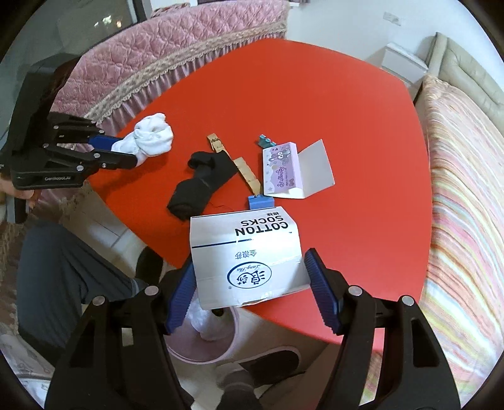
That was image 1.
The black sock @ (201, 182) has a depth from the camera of 0.18 m.
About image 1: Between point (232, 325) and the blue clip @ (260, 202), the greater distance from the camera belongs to point (232, 325).
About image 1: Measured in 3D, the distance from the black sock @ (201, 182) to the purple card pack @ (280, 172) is 0.08 m.
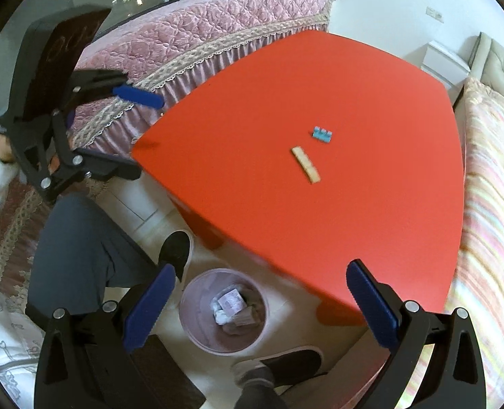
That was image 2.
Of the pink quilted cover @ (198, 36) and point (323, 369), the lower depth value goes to the pink quilted cover @ (198, 36).
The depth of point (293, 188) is 0.24 m.
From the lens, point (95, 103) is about 0.29 m away.
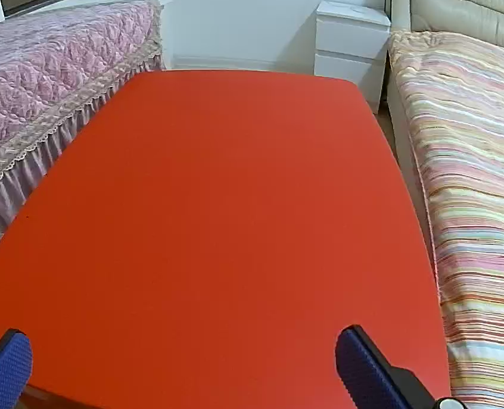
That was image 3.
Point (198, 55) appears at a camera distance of 2.19 m.
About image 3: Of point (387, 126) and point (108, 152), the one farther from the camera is point (387, 126).
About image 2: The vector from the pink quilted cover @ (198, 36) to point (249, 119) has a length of 0.28 m.
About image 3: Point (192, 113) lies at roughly 0.64 m from the camera.
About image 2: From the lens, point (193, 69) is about 0.41 m away.
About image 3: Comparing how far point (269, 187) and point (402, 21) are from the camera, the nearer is point (269, 187).
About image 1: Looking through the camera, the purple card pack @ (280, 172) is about 0.20 m away.
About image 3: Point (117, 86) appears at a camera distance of 0.74 m.
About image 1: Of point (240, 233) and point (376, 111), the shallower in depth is point (240, 233).
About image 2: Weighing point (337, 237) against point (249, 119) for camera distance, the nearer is point (337, 237).
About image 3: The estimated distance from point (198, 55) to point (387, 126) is 1.25 m.
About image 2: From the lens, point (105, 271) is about 0.32 m away.
